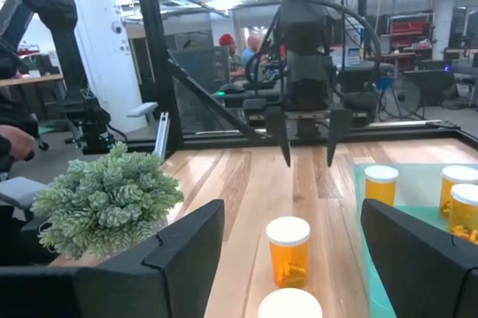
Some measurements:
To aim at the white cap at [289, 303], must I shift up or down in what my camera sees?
Down
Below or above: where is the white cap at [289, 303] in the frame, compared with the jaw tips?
Below
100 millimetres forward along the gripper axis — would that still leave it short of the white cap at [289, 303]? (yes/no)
No
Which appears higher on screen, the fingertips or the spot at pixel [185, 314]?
The fingertips
